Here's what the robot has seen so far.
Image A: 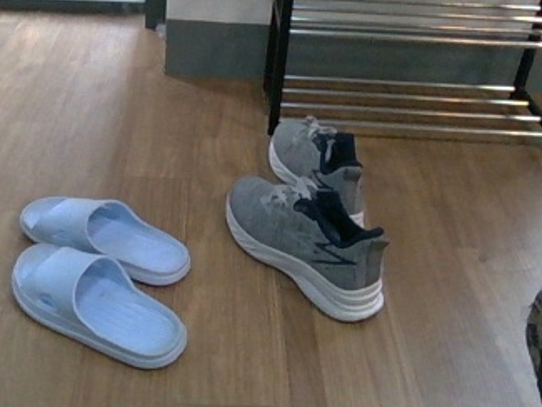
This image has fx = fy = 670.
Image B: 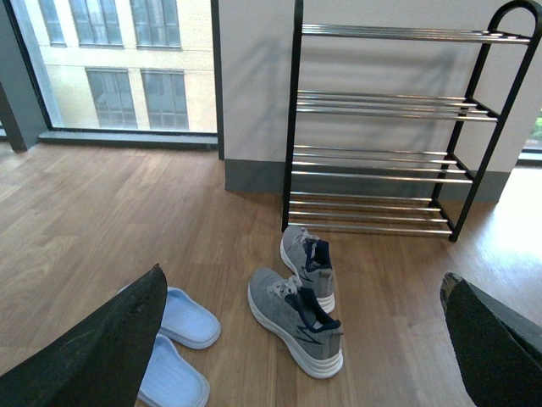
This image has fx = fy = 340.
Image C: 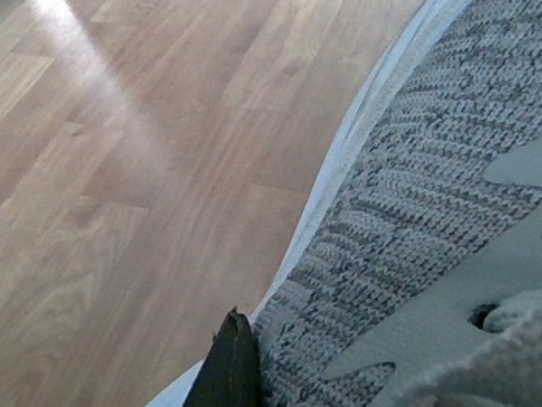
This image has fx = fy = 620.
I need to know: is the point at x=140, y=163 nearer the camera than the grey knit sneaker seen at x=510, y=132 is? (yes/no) No.
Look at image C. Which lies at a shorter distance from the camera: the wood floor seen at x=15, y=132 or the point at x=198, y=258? The closer one is the point at x=198, y=258.
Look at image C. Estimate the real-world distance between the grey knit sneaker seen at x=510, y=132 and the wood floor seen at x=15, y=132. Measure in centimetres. I'd say 97 centimetres.
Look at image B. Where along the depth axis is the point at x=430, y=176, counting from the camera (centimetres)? It's 112 centimetres away.
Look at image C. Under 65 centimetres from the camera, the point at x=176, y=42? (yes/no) No.
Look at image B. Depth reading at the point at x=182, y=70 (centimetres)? I'd say 158 centimetres.
